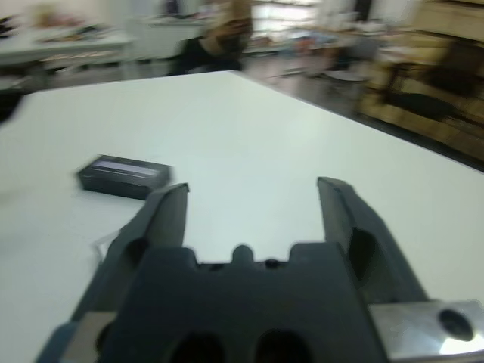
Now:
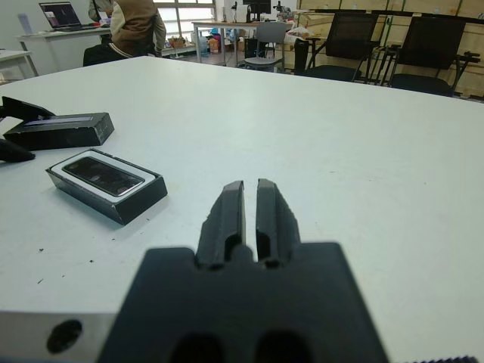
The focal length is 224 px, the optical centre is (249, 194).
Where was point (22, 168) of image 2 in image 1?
[83, 216]
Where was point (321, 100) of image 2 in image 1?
[399, 177]
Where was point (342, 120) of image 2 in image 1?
[419, 221]
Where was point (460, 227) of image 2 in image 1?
out of view
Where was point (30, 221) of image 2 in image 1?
[72, 302]
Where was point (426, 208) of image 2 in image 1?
out of view
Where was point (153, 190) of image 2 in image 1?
hidden
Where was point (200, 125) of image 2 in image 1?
[256, 193]
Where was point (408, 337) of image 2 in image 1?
out of view
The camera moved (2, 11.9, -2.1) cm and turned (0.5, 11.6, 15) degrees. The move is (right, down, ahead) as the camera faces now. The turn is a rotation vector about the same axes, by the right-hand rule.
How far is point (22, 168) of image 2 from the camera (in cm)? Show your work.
Same point in image 1: (83, 216)
Lens distortion: too large to triangulate
Depth by eye ≈ 25.3 cm
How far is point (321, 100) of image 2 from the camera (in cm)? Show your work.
Same point in image 1: (399, 177)
Lens distortion: small
Without the rotation = (399, 177) rotated by (-0.5, -11.6, -15) degrees = (333, 152)
Shift in y = 152 - 100 = 52 px
Pixels from centre = 152 - 194 = -42 px
Depth = (focal length * move down - pixels from centre * move ahead) / shift = (224 * 11.9 - (-42) * (-2.1)) / 52 = (2665.6 - 88.2) / 52 = 2577.4 / 52 = 49.6 cm
